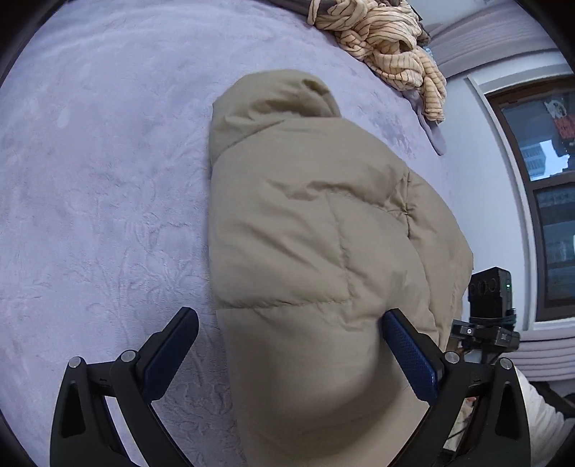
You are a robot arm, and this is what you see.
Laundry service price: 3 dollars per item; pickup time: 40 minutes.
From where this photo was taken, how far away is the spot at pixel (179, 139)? 15.3 cm
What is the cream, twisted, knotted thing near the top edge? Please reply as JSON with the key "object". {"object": "knotted rope-like item"}
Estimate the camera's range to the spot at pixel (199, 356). 13.7 cm
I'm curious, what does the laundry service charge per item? The laundry service charges 3 dollars per item.
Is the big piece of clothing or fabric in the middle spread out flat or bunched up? It is bunched up.
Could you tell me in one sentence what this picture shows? A robot gripper's dark fingers hover over a bundled piece of olive-beige fabric, possibly a jacket, lying on a pale greyish-lavender surface, with a knotted rope-like item and another gripper device near the edges.
